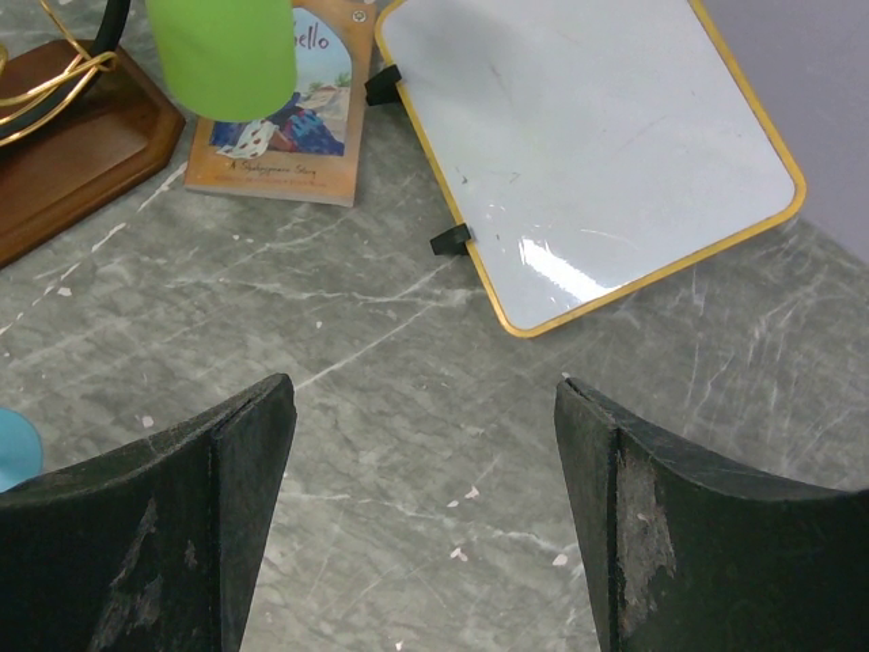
In this image, the small book at (x=296, y=155) sits on the gripper's left.
Only counting the approach direction, the small book at (x=296, y=155) is forward of the fingertip plane by 28.7 cm.
The approach depth from the fingertips to the white board at (x=604, y=155) is about 24.2 cm.
Measured left/right from the fingertips, the white board at (x=604, y=155) sits 11.3 cm to the right.
